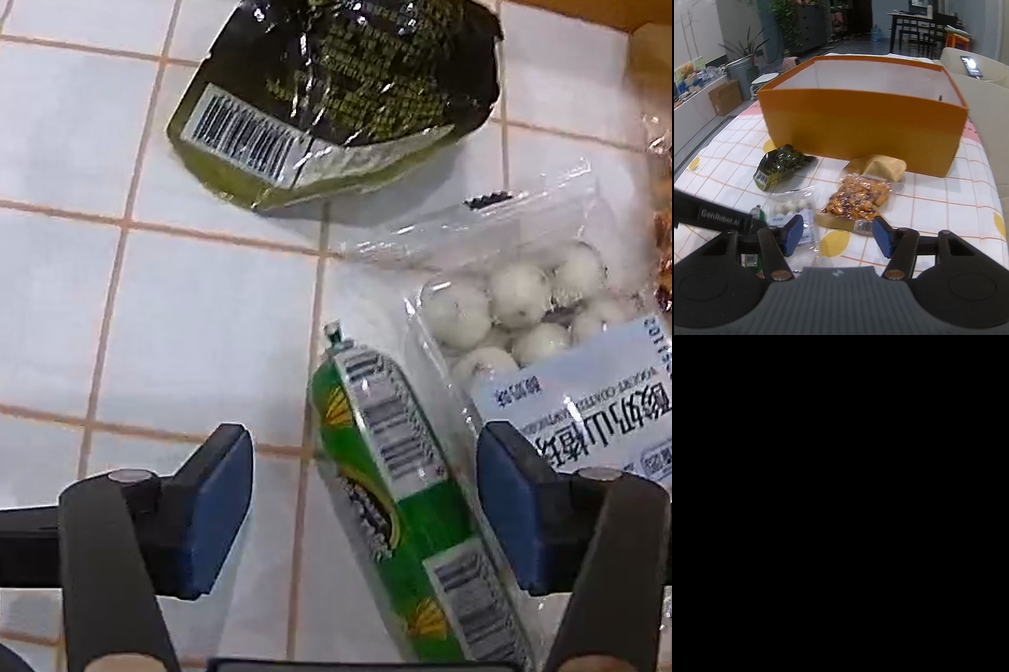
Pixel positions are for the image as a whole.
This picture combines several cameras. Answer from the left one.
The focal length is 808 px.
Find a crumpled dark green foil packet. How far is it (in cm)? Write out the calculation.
Location: (341, 71)
Edge pixels: (224, 25), (435, 151)
Span in the image = sqrt((435 - 224)^2 + (151 - 25)^2) = 246 px
True span ≈ 5.8 cm
Depth = focal length * true span / span in the image = 808 * 5.8 / 246 = 19.1 cm
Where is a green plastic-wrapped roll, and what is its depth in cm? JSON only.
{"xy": [416, 524], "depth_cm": 14.3}
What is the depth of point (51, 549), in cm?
8.8
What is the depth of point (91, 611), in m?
0.07
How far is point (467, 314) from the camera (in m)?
0.17
